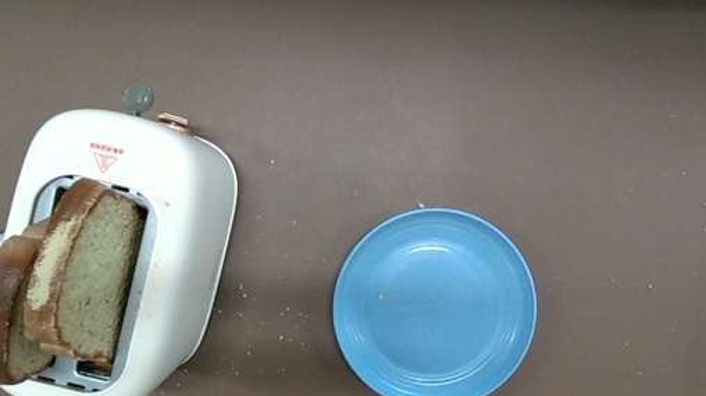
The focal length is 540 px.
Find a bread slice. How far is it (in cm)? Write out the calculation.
Position in the image: (78, 284)
Edge pixels: (63, 353), (102, 185)
Size in the image = √((102 - 63)² + (353 - 185)²) = 172 px
Physical size ≈ 10.2 cm
Depth = focal length · physical size / size in the image = 540 · 10.2 / 172 = 32.0 cm
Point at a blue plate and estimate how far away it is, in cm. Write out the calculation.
Position in the image: (434, 296)
Edge pixels: (334, 309), (535, 309)
Size in the image = 535 - 334 = 201 px
Physical size ≈ 19.7 cm
Depth = focal length · physical size / size in the image = 540 · 19.7 / 201 = 52.9 cm
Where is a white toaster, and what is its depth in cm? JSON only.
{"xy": [171, 171], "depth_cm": 38.0}
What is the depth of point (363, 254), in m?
0.529
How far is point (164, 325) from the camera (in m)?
0.391
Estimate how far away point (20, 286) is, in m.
0.314
